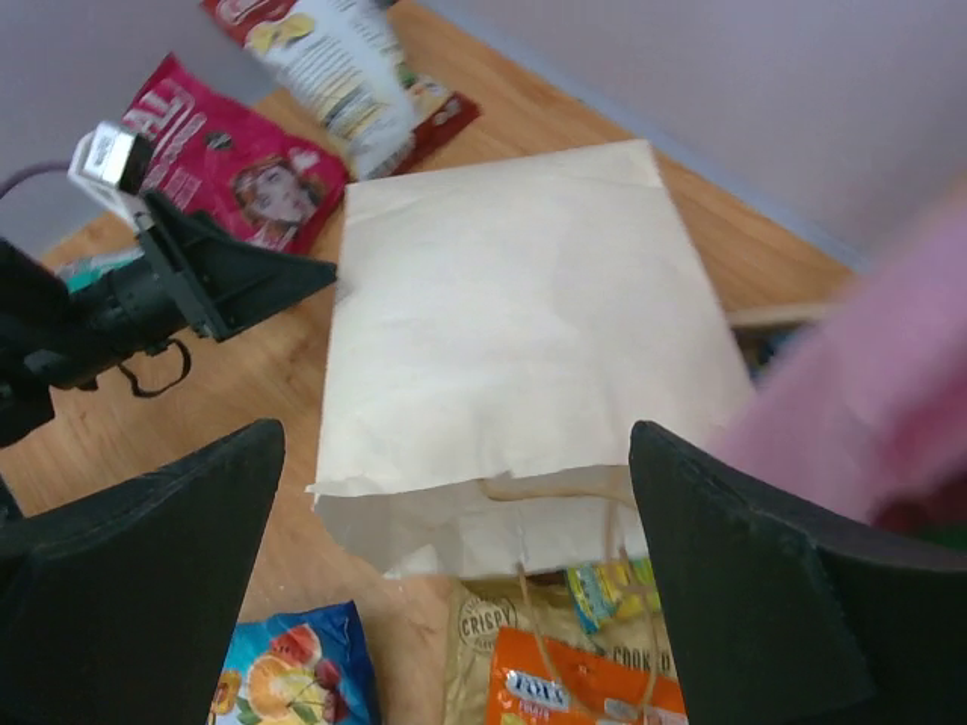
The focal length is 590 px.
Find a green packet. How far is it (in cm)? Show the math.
Pixel: (596, 585)
Edge pixels: (606, 564), (621, 619)
Span in pixels = √((621 - 606)² + (619 - 564)²) = 57 px
True span ≈ 3.7 cm
Depth = focal length × true span / span in pixels = 590 × 3.7 / 57 = 38.3 cm
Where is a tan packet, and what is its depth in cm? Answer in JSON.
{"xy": [485, 604], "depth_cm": 43.6}
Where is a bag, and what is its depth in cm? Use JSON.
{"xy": [269, 188], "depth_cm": 60.3}
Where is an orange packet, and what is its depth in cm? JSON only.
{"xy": [525, 694], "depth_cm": 38.8}
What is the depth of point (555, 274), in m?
0.383
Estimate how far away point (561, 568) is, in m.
0.422
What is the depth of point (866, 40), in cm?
42.2
